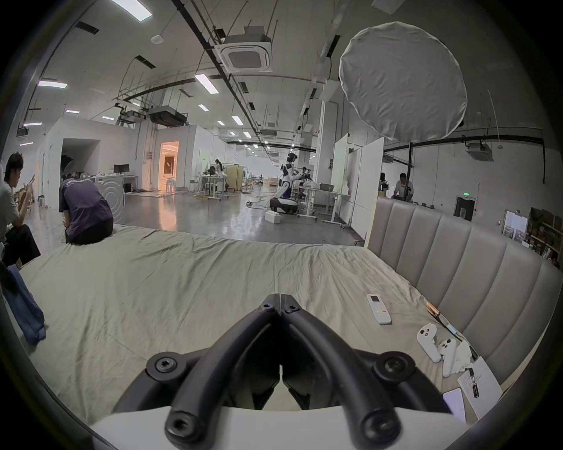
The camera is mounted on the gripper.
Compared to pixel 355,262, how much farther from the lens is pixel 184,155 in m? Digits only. 4.94
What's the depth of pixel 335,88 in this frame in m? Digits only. 3.02
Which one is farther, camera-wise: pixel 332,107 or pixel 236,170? pixel 236,170
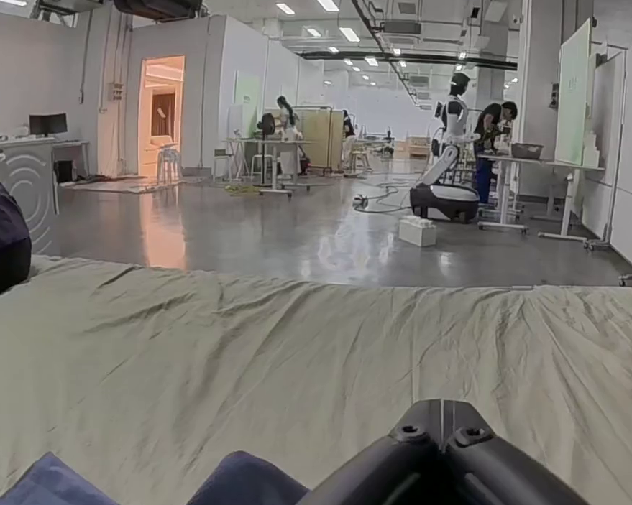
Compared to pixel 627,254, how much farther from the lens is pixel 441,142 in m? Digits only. 1.47
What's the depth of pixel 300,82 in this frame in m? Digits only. 7.16
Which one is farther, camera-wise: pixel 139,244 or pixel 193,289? pixel 139,244
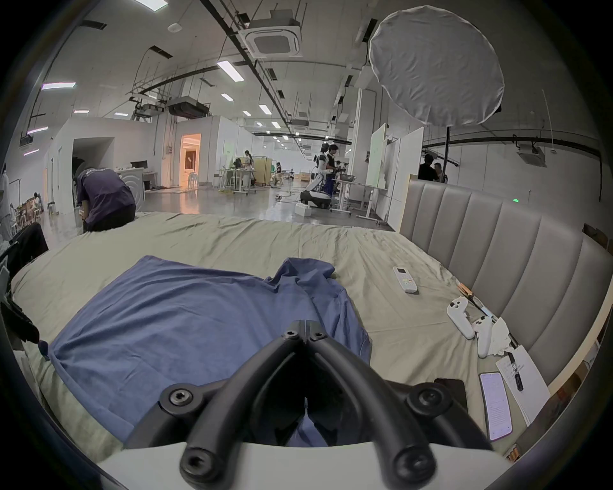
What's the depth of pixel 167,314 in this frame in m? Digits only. 0.28
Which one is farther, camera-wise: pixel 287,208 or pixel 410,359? pixel 287,208
